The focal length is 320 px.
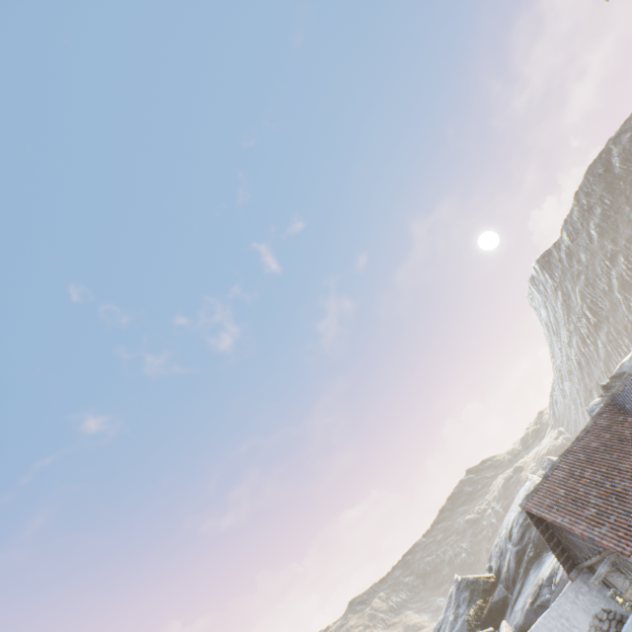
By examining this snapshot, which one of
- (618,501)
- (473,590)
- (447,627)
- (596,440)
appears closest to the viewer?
(618,501)

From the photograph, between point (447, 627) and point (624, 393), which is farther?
point (447, 627)

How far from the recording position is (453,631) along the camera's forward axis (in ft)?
82.6

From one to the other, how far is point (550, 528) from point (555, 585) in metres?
8.37

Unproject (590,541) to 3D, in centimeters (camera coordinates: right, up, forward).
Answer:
(1144, -942, 1319)

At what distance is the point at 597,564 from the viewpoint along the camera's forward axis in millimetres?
14070

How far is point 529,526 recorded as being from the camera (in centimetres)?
2738

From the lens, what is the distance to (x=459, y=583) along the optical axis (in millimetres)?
28656

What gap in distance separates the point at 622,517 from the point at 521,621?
53.3ft

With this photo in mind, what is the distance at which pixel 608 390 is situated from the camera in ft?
97.1

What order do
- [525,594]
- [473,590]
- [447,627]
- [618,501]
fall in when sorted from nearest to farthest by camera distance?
1. [618,501]
2. [525,594]
3. [447,627]
4. [473,590]

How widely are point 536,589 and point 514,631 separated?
137 inches

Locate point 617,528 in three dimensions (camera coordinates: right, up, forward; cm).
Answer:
(1113, -785, 1166)

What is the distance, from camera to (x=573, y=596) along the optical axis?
14.8 m

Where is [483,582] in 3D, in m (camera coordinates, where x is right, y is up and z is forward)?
(15.15, -24.08, 28.59)

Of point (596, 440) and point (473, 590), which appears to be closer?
point (596, 440)

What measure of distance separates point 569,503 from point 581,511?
619 mm

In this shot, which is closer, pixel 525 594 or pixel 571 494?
pixel 571 494

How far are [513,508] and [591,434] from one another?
21624 millimetres

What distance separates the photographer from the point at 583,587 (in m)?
14.9

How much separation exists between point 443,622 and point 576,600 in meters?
19.9

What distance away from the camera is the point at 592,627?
14086 mm

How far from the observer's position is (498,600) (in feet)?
84.2
